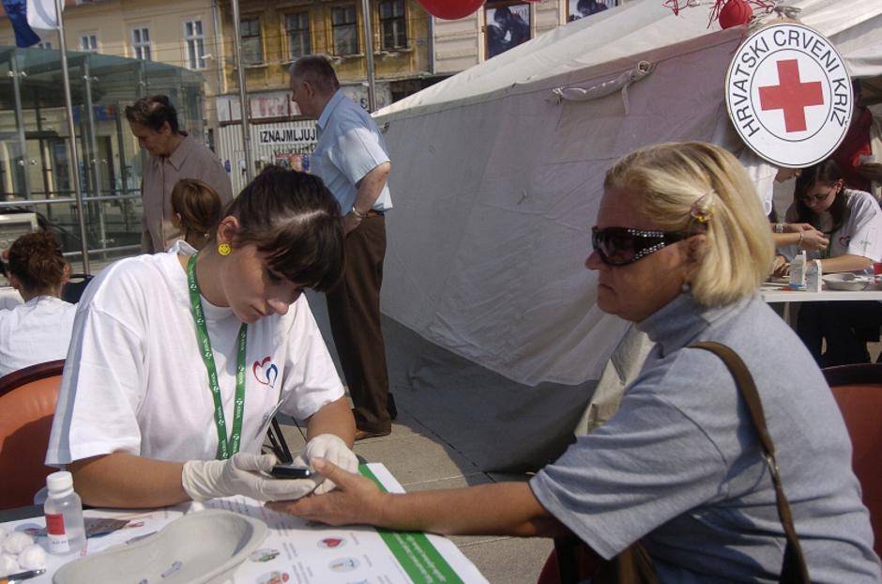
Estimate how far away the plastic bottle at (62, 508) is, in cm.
130.3
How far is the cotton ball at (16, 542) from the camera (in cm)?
128.5
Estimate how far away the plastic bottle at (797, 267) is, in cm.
378.7
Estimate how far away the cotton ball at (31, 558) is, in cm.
124.2
